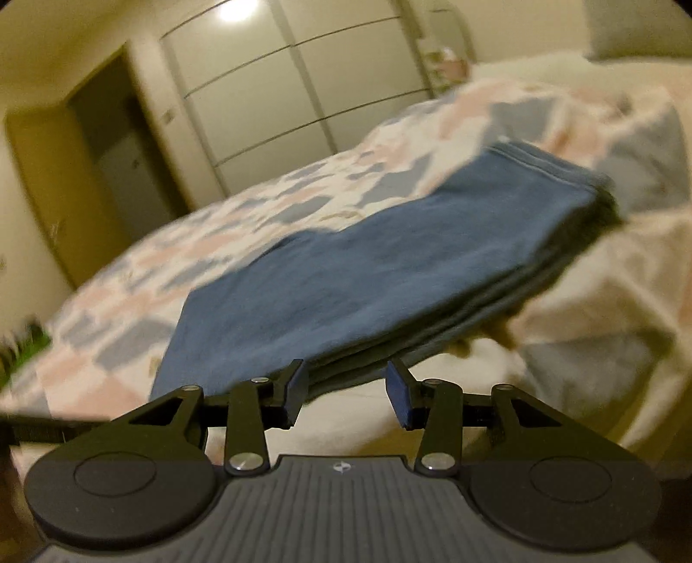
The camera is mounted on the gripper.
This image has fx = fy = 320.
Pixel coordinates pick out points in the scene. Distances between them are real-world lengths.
The segment joining the spot at pixel column 196, row 40 and the spot at pixel column 551, row 386 has a length of 276.5 cm.
The distance between the camera and the spot at pixel column 351, row 53 comes out to 184.4 cm.
A string stretched from the spot at pixel column 198, row 333 to the spot at pixel column 570, row 76 would measure 105.7 cm.
Between the spot at pixel column 196, row 40 and the spot at pixel column 551, row 386, the one more in the foreground is the spot at pixel column 551, row 386.
Between the spot at pixel column 218, row 192 and the spot at pixel column 198, row 333, the nearer to the camera turns out to be the spot at pixel column 198, row 333.
